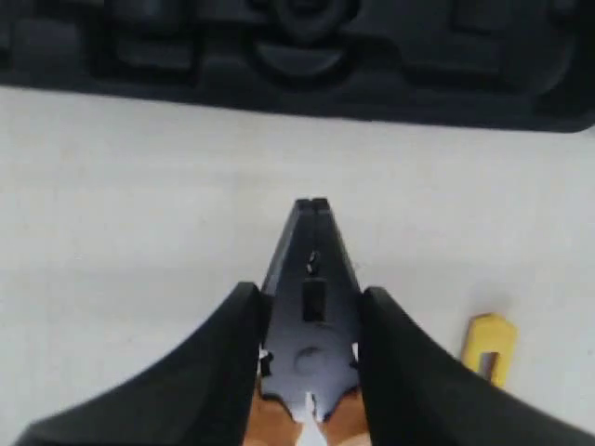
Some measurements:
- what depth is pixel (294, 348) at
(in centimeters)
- Measured from the camera, pixel (294, 348) is 11.1 centimeters away.
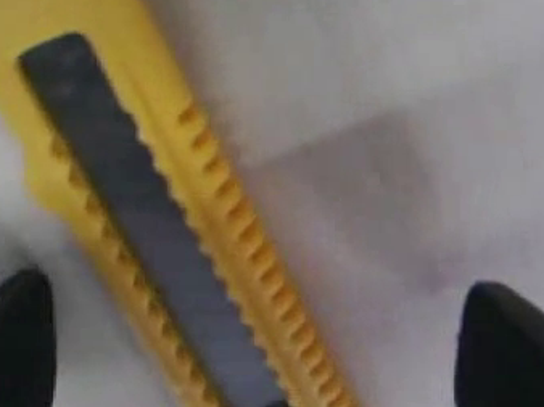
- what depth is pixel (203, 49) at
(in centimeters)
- Measured from the camera, pixel (203, 49) is 10.3 centimeters away.
